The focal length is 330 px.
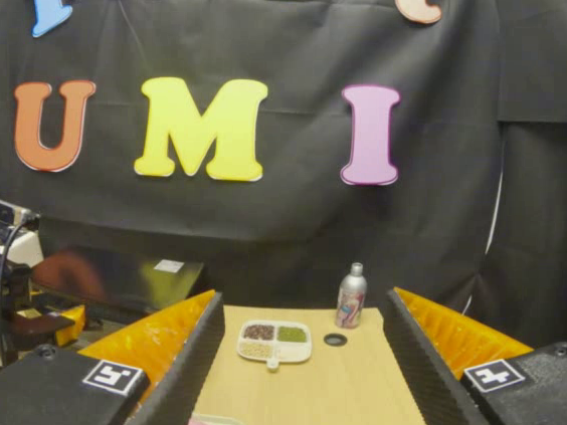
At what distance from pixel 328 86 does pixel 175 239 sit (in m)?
0.636

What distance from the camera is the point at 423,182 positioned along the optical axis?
0.848 metres

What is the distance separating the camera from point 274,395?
1.646ft

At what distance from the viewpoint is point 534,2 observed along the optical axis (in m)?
0.544

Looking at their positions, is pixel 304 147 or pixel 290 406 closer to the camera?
pixel 290 406

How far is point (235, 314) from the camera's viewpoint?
0.779 m

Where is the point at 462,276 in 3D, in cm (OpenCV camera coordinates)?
(57.5, 25.7, 91.3)

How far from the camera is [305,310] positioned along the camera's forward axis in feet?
2.648

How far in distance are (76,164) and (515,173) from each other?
1298mm

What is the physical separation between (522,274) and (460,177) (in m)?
0.387

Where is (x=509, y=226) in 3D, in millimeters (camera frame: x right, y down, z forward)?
(670, 72, 790)

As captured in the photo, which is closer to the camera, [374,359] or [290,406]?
[290,406]

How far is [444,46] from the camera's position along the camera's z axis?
75.5 centimetres

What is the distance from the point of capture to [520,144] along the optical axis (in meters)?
0.735

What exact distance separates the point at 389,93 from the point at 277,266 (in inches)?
24.64

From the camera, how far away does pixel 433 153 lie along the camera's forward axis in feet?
2.726

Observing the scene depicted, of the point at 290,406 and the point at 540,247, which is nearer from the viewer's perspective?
the point at 290,406

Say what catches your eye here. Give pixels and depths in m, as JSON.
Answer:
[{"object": "white divided tray", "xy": [276, 341], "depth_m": 0.658}]
